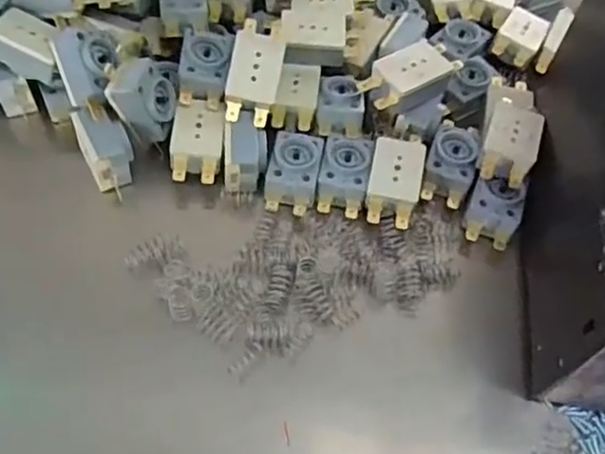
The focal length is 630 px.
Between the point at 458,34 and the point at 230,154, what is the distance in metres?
0.17

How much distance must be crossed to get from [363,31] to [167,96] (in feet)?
0.42

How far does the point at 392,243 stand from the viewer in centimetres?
32.1

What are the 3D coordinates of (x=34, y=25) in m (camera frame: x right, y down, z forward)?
(-0.143, -0.108, 0.334)

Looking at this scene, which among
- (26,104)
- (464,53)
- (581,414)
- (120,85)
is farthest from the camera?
(464,53)

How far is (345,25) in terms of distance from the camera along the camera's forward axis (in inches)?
14.41

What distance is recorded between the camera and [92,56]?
31.9 cm

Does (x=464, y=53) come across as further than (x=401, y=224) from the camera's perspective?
Yes

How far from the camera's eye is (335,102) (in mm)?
350

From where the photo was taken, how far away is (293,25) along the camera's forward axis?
1.175 feet

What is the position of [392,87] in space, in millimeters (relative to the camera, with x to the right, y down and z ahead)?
(47, -73, 330)

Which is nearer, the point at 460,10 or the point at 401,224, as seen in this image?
the point at 401,224

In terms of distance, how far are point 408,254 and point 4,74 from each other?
0.24 meters

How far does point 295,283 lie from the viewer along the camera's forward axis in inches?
11.91

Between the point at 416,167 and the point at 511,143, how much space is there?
5.0 centimetres

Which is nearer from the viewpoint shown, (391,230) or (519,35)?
(391,230)

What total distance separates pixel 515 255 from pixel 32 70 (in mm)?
278

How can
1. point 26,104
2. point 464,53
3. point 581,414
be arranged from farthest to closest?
point 464,53 > point 26,104 > point 581,414

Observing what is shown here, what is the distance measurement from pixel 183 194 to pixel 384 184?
11.3 cm

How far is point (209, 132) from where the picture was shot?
334 mm

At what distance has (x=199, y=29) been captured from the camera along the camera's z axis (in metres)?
0.35

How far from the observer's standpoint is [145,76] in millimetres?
321

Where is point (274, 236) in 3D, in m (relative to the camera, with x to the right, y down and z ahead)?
(-0.014, 0.005, 0.318)
